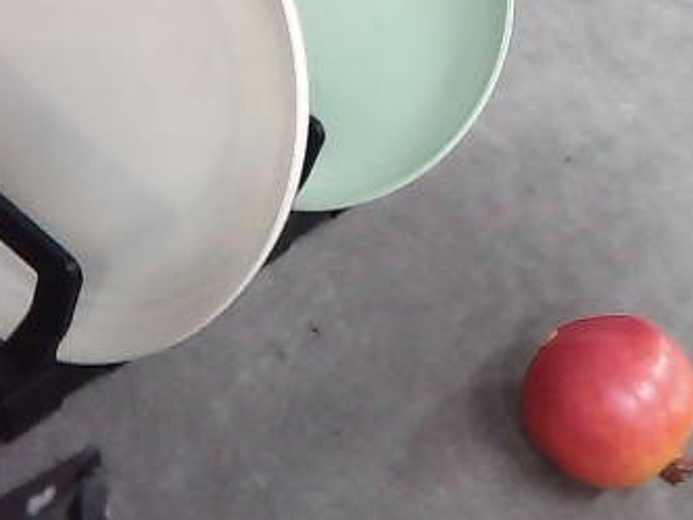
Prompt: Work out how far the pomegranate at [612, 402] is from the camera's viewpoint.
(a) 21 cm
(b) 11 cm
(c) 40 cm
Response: c

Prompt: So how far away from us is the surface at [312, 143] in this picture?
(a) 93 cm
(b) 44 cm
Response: b

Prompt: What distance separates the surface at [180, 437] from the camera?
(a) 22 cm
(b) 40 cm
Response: b

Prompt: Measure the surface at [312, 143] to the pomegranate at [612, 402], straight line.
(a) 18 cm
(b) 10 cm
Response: a

